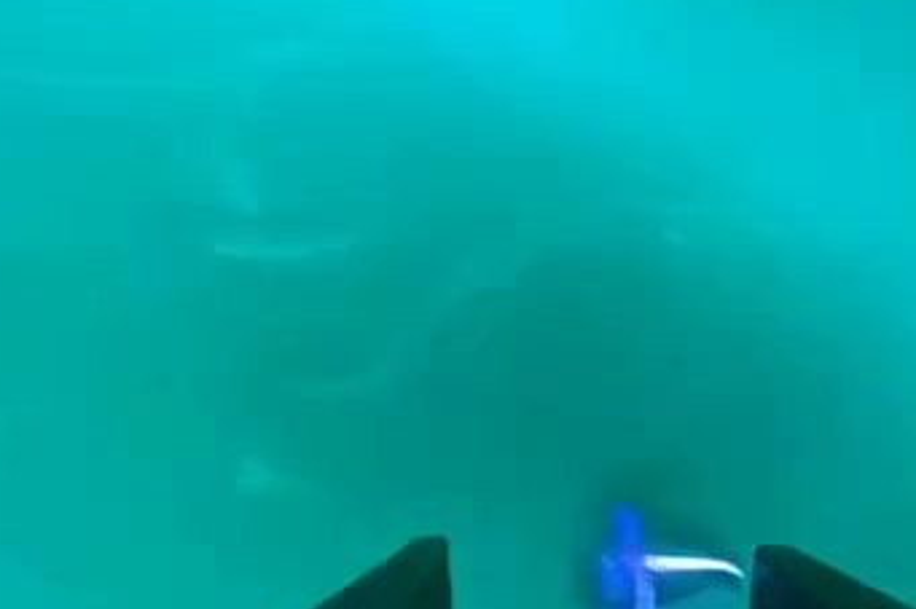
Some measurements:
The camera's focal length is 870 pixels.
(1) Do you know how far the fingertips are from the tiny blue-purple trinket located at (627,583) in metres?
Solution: 0.021m
